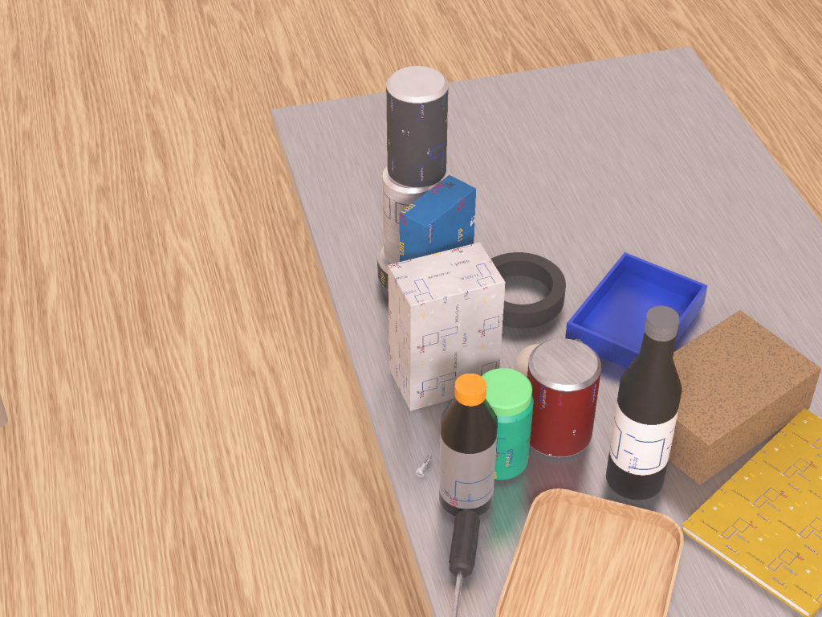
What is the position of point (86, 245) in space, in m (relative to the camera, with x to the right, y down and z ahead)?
(-0.643, -0.125, 2.741)

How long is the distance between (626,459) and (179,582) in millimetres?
1010

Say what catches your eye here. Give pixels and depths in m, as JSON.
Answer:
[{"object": "bottle", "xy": [468, 448], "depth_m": 1.324}, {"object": "screwdriver", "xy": [463, 549], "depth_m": 1.341}]

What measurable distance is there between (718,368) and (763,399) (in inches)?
2.34

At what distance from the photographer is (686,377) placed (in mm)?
1452

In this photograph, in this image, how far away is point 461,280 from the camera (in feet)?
4.66

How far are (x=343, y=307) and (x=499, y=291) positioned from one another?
0.849 feet

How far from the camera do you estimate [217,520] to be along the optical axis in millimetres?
2249

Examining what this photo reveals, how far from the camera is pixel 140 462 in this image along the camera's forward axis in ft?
7.67

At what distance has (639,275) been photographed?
1.65 m

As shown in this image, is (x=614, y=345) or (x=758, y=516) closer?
(x=758, y=516)

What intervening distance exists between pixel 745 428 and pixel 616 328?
8.86 inches

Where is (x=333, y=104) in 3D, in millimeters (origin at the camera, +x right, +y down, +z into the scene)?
(-107, -282, 1917)

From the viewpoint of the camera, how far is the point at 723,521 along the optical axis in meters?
1.38

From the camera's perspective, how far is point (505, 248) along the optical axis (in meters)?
1.70

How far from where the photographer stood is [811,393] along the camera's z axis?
1486 millimetres

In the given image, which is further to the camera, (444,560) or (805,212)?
(805,212)

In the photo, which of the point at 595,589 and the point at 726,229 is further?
the point at 726,229
